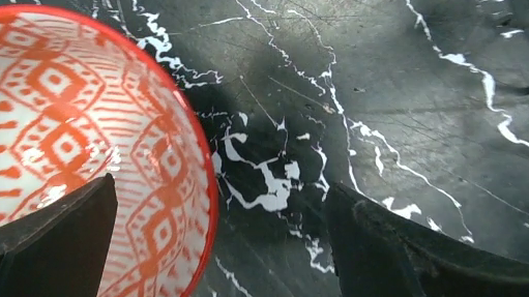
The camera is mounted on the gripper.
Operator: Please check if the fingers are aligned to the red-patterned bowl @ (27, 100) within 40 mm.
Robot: no
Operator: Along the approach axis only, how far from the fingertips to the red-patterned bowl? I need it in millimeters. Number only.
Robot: 35
